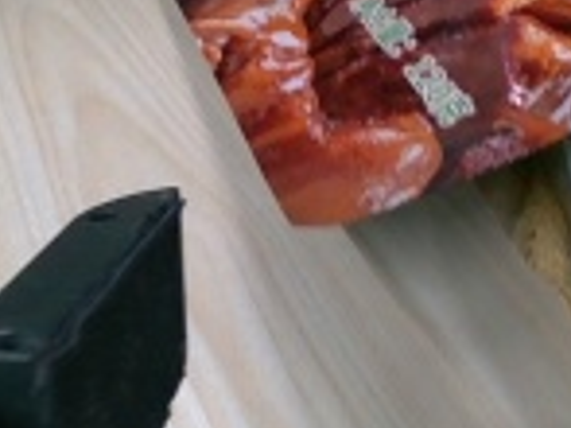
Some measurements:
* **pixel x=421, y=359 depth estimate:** 16.3 cm.
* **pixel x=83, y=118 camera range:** 21.9 cm.
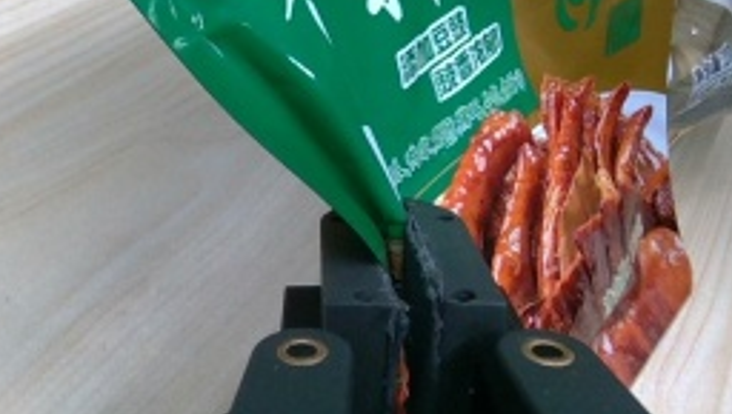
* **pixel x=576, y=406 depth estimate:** 6.5 cm.
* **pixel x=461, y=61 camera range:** 11.6 cm.
